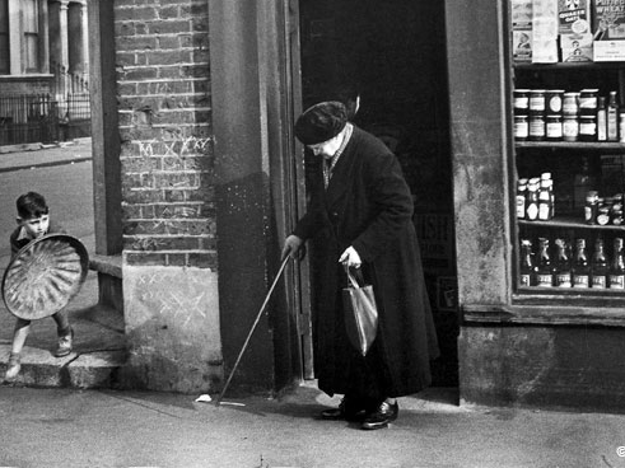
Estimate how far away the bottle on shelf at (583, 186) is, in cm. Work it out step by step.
Edges: (584, 156), (584, 221)
Real span: about 37.5 cm
Span in the image = 221 - 156 = 65 px
Focal length: about 1100 px
Depth = focal length * real span / span in the image = 1100 * 37.5 / 65 = 634.6 cm
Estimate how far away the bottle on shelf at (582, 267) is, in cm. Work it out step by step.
Edges: (581, 238), (580, 289)
Real span: about 29.4 cm
Span in the image = sqrt((581 - 580)^2 + (289 - 238)^2) = 51 px
Depth = focal length * real span / span in the image = 1100 * 29.4 / 51 = 634.1 cm
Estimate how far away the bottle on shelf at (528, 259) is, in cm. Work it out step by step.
Edges: (527, 238), (527, 287)
Real span: about 27.8 cm
Span in the image = 287 - 238 = 49 px
Depth = focal length * real span / span in the image = 1100 * 27.8 / 49 = 624.1 cm
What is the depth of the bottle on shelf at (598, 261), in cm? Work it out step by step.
Edges: (599, 238), (599, 290)
Real span: about 29.5 cm
Span in the image = 290 - 238 = 52 px
Depth = focal length * real span / span in the image = 1100 * 29.5 / 52 = 624.0 cm
